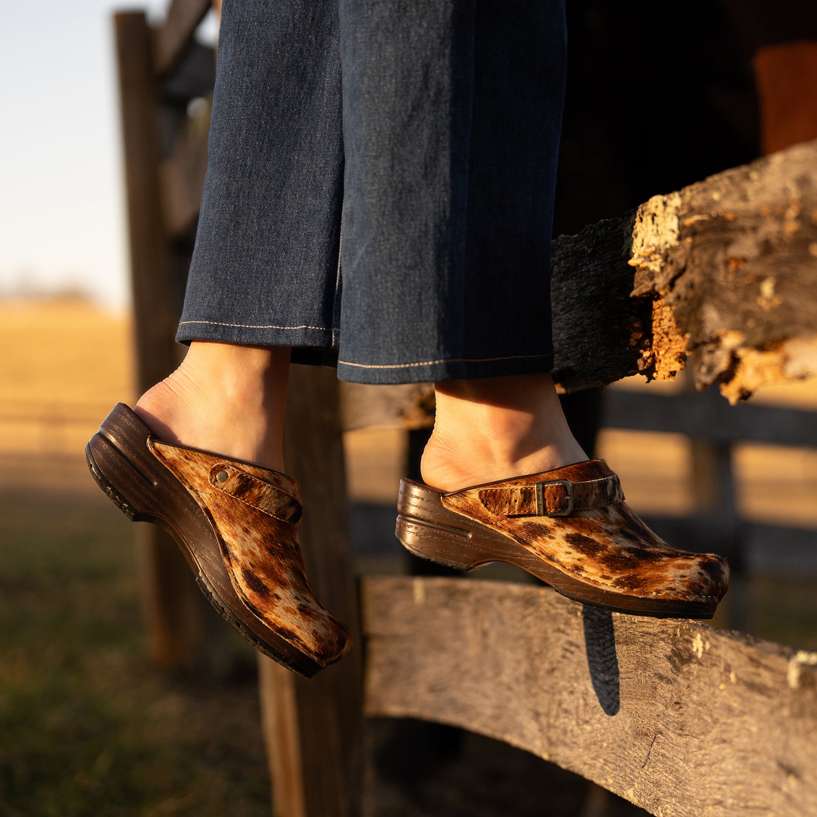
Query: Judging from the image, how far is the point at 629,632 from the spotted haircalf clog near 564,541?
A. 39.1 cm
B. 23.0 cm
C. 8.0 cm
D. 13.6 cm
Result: D.
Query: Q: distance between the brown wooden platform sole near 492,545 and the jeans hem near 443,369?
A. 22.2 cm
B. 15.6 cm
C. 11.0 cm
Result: B.
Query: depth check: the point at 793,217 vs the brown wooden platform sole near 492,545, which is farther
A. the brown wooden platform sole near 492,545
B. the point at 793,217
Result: A.
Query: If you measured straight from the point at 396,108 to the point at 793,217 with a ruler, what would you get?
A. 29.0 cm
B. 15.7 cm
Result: A.
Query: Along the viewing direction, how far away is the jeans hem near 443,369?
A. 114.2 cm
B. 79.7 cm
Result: B.
